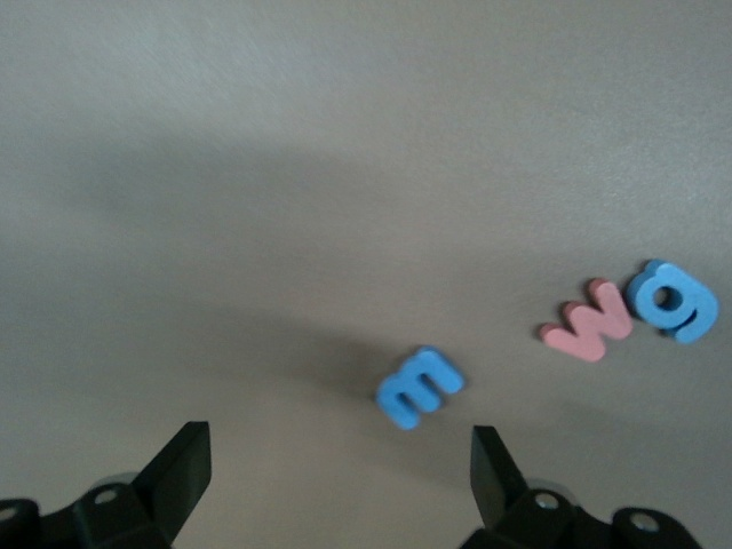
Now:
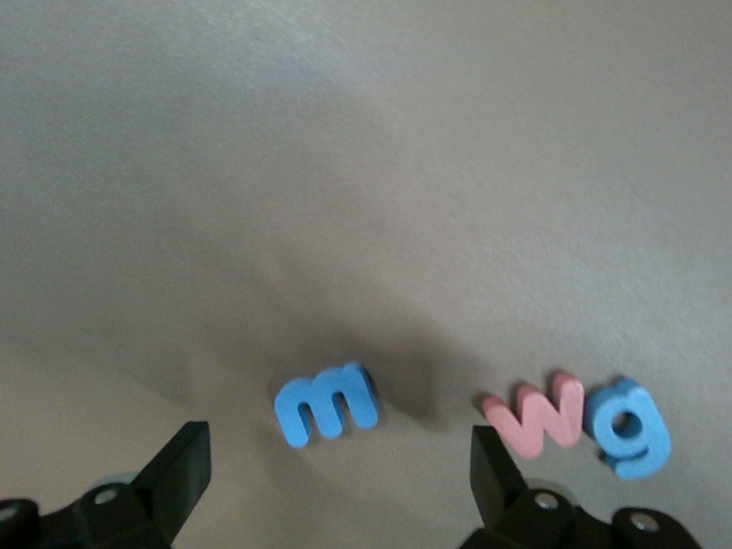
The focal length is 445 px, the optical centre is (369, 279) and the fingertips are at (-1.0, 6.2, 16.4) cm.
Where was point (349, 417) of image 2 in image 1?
[439, 389]
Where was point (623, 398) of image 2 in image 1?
[653, 278]
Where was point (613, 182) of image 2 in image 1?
[559, 113]
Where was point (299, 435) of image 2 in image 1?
[407, 419]
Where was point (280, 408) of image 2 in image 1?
[384, 405]
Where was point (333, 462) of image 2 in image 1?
[443, 430]
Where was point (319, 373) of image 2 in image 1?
[401, 366]
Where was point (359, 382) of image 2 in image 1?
[434, 360]
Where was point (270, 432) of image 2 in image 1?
[381, 426]
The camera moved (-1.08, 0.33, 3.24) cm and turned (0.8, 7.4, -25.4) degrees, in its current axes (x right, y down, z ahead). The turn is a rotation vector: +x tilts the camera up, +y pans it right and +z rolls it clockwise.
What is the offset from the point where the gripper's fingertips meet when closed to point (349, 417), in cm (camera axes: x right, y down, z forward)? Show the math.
Match in image 1: (439, 389)
Lens distortion: small
Corrected for the turn = (439, 389) rotated by (-0.8, -7.4, 25.4) degrees = (328, 402)
Disparity in x = 328 − 349 = -21 px
Pixels from centre = 328 − 369 = -41 px
Depth = (focal length × move right − pixels from centre × move ahead) / disparity = (445 × (-1.08) − (-41) × 3.24) / (-21) = (-480.6 − (-132.84)) / (-21) = -347.76 / (-21) = 16.6 cm
Right of the camera = (x − centre x) × depth / focal length = (349 − 369) × 16.6 / 445 = -0.7 cm
Down from the camera = (y − centre y) × depth / focal length = (417 − 279) × 16.6 / 445 = 5.1 cm
Offset = (right, down, depth) − fingertips = (-0.7, 5.1, 16.6) − (-1.0, 6.2, 16.4) = (0.3, -1.1, 0.2) cm
If I closed now, would that point be between the fingertips? maybe
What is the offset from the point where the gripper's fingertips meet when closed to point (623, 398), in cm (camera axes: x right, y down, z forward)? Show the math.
Match in image 1: (653, 278)
Lens distortion: small
Corrected for the turn = (653, 278) rotated by (-0.8, -7.4, 25.4) degrees = (554, 386)
Disparity in x = 554 − 623 = -69 px
Pixels from centre = 554 − 369 = 185 px
Depth = (focal length × move right − pixels from centre × move ahead) / disparity = (445 × (-1.08) − 185 × 3.24) / (-69) = (-480.6 − 599.4) / (-69) = -1080 / (-69) = 15.7 cm
Right of the camera ≈ 9.1 cm
Down from the camera ≈ 4.3 cm
Offset = (right, down, depth) − fingertips = (9.1, 4.3, 15.7) − (-1.0, 6.2, 16.4) = (10.1, -1.9, -0.7) cm
If I closed now, would that point be between the fingertips? no
